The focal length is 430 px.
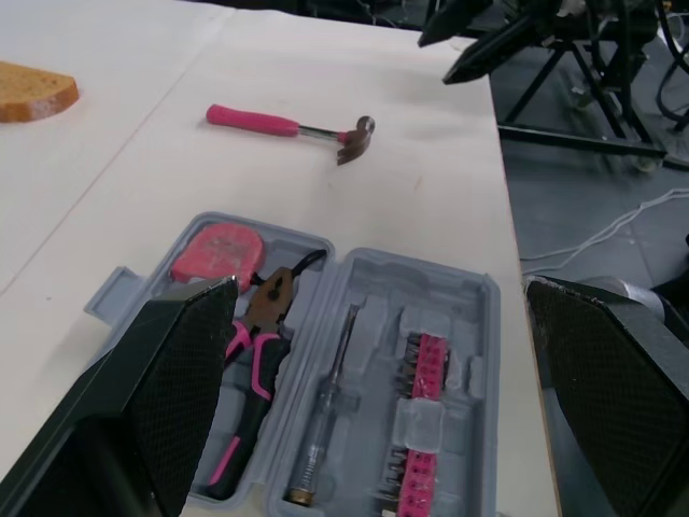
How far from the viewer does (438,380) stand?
0.888ft

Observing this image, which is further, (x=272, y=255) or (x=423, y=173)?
(x=423, y=173)

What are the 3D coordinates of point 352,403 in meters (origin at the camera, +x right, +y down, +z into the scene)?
(0.005, 0.092, 0.263)

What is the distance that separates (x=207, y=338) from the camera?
8.2 centimetres

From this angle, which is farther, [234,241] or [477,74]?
[477,74]

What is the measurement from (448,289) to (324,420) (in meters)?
0.14

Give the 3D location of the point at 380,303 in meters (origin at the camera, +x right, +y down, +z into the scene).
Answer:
(0.026, 0.034, 0.308)

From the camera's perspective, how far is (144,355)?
6.3cm

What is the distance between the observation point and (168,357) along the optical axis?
0.07 m

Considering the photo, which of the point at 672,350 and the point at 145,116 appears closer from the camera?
the point at 672,350

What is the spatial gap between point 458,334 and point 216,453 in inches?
6.83

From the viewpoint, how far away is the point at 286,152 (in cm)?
43.9

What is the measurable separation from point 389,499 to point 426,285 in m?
0.15

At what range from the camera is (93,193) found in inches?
15.00

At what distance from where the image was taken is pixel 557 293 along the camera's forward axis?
0.09 metres

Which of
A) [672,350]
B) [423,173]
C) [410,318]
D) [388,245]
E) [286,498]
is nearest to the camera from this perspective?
[672,350]

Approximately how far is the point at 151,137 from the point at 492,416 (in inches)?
16.13

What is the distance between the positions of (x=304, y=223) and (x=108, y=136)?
0.24m

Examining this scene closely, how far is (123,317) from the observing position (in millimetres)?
277

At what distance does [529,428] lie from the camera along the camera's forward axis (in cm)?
27.2

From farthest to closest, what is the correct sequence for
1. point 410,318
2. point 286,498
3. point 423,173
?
point 423,173 → point 410,318 → point 286,498

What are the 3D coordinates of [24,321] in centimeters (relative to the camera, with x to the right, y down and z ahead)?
(-22.2, 4.6, 29.1)

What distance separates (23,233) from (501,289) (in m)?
0.39
